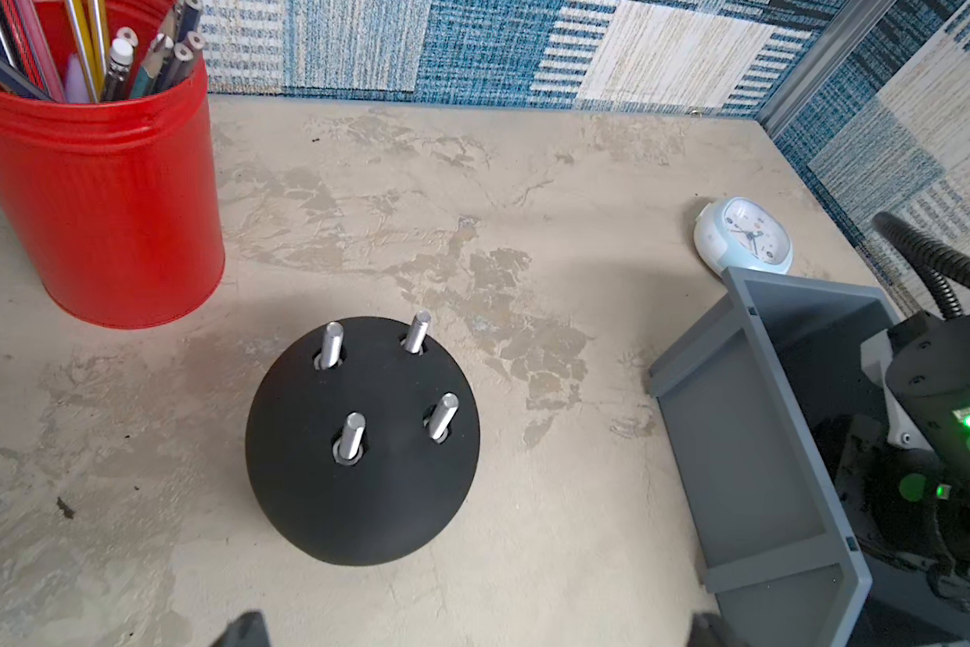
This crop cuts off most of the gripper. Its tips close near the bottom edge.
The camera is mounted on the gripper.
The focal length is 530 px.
The gripper-frame move from the fingertips to the tall red cylindrical cup at [99, 176] is 17.4 cm to the left, 4.4 cm up and 18.3 cm forward.
Compared with the fingertips, the grey bin at [803, 616] sits off to the side by 18.3 cm to the right.
The forward distance from the fingertips along the gripper's axis to the grey bin at [803, 616] is 14.0 cm.
